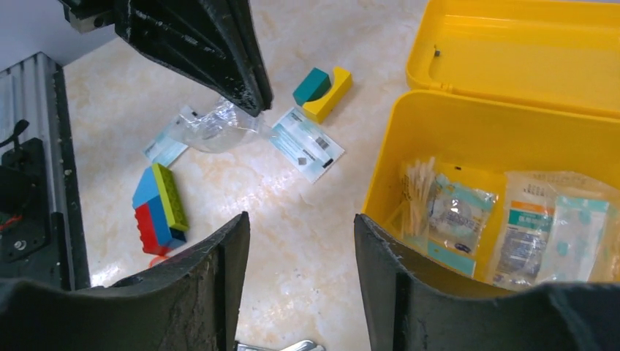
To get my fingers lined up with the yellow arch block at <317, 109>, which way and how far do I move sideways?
right: 0.014 m
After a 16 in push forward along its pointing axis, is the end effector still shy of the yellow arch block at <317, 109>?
no
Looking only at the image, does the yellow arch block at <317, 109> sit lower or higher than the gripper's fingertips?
higher
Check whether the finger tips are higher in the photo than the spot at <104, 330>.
yes
